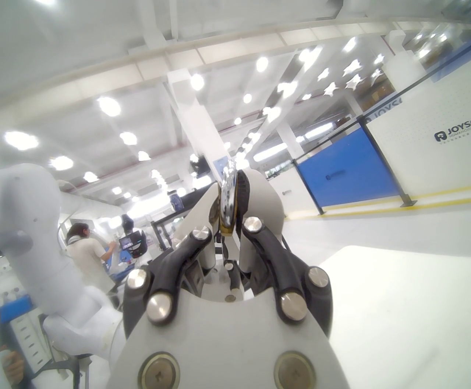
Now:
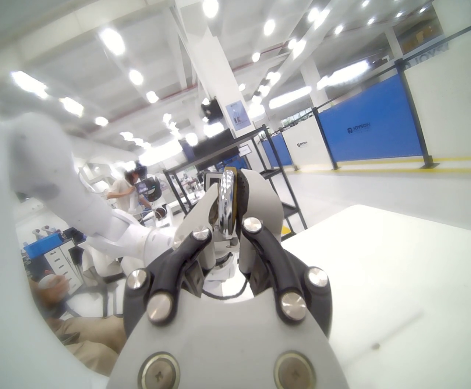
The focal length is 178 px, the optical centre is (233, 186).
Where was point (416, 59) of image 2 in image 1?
[375, 114]
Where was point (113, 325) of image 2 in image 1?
out of view
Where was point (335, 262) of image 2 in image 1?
[337, 309]
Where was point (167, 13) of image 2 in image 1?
[161, 87]
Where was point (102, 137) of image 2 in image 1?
[90, 193]
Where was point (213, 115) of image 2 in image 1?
[202, 169]
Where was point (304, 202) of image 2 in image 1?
[297, 248]
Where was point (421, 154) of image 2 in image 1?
[398, 193]
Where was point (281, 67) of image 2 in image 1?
[260, 129]
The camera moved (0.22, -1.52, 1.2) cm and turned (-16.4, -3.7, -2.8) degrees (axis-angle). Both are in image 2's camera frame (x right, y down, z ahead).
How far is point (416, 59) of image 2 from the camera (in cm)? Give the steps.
Match in image 1: (375, 114)
Lens distortion: too large to triangulate
Depth ~ 148.9 cm
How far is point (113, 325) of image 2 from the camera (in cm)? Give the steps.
Match in image 1: out of view, so can't triangulate
Depth ~ 69.3 cm
